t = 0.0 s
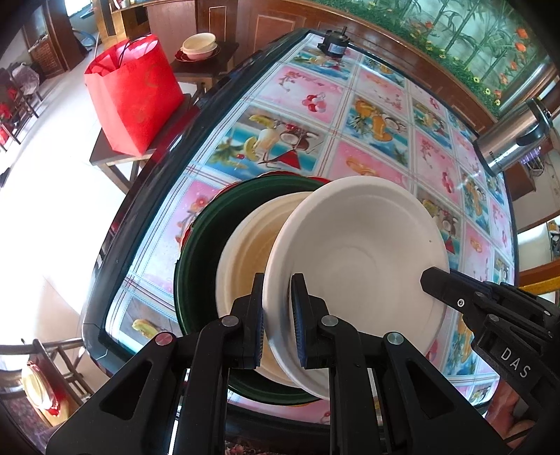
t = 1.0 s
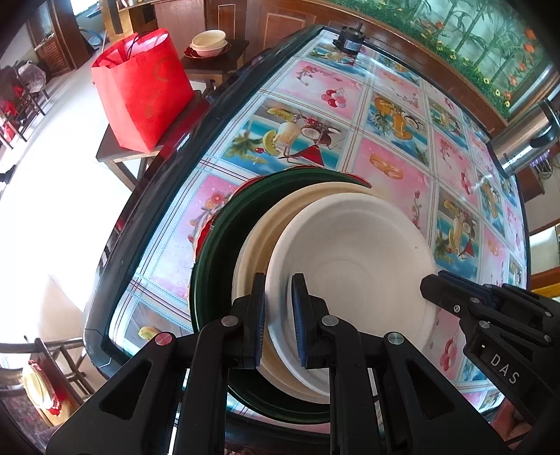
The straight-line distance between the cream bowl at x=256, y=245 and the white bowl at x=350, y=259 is 0.070m.
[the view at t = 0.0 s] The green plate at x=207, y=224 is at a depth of 0.140m.
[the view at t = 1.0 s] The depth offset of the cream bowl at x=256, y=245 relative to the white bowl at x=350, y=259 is -0.027m.
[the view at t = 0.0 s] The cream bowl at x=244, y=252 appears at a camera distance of 0.132m.
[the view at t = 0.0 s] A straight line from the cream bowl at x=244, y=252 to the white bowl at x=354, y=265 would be 0.076m long.
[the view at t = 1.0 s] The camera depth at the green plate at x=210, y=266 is 0.111m.
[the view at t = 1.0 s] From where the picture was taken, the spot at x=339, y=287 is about 0.141m away.
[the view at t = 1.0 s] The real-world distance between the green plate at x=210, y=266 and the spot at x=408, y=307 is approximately 0.140m.
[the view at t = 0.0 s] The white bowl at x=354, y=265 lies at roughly 0.145m from the camera.
